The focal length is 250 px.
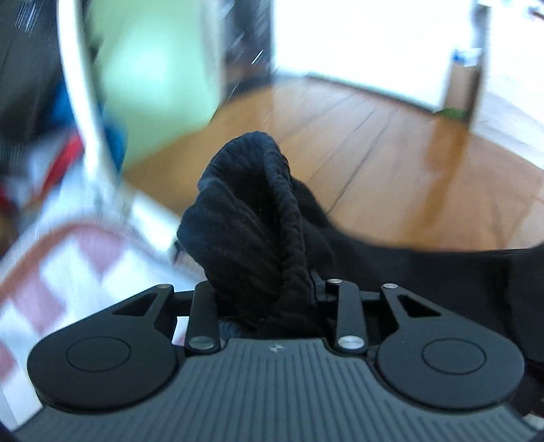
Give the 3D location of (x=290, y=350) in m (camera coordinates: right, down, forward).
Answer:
(0.003, 0.034, 0.062)

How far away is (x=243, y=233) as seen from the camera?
0.104 metres

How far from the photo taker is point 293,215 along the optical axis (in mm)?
110

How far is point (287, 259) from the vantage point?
0.341 feet

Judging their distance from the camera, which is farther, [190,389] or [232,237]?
[232,237]

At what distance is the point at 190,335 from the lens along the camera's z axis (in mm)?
67

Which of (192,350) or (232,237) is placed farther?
(232,237)

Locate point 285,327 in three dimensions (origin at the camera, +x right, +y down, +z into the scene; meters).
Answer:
(0.003, 0.041, 0.095)

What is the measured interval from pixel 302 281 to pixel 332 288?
15 millimetres

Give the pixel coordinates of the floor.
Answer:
[391, 163]

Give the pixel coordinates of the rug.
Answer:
[50, 271]

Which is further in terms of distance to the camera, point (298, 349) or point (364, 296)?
point (364, 296)

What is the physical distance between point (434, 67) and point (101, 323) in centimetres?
138.1

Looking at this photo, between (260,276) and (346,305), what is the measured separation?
0.119 feet

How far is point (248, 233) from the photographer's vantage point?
10.5 centimetres

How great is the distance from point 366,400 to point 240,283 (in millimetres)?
67

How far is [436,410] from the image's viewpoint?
0.119 ft

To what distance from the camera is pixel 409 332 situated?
0.064 metres

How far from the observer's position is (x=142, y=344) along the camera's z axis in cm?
5.8
